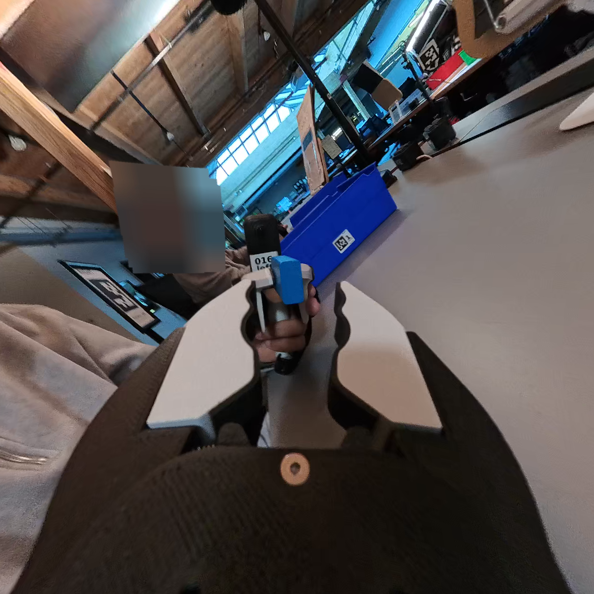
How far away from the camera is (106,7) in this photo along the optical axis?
1665mm

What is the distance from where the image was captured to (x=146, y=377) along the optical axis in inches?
2.90

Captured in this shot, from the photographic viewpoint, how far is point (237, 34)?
3.742 m

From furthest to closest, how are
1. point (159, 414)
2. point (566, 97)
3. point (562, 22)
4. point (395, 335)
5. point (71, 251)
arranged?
point (71, 251)
point (562, 22)
point (566, 97)
point (395, 335)
point (159, 414)

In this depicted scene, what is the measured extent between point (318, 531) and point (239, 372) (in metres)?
0.043

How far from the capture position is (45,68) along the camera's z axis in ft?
5.545

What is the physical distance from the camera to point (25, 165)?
3.108 m

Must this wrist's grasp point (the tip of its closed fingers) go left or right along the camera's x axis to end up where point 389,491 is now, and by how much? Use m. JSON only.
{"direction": "right", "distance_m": 0.018}

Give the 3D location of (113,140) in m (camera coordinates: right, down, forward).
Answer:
(-2.533, -2.162, 3.438)

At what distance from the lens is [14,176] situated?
3.111 metres

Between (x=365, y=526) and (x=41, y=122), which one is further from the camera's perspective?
(x=41, y=122)

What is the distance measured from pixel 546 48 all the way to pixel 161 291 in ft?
7.908

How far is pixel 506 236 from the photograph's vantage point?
0.770 feet

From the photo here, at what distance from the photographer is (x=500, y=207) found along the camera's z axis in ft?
0.899

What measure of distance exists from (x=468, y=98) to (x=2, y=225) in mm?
5002

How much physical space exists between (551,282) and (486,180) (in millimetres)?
243

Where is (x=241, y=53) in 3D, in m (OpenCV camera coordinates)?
(-0.908, -3.980, 4.076)

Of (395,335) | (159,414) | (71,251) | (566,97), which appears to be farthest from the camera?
(71,251)

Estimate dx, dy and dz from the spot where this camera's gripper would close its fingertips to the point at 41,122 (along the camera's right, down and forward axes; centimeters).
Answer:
(-162.4, -110.3, 144.1)

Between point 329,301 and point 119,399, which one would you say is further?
point 329,301

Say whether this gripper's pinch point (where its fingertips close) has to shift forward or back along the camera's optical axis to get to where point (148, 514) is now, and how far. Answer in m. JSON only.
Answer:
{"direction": "back", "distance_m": 0.102}

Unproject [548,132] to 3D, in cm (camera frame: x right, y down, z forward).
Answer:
(32.0, -20.9, 31.7)

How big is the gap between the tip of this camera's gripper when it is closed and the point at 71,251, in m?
5.356

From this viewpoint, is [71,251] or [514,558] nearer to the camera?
[514,558]

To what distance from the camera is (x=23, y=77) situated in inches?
71.01

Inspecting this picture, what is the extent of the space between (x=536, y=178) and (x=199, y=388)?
0.377 meters

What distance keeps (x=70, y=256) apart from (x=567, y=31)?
564.0cm
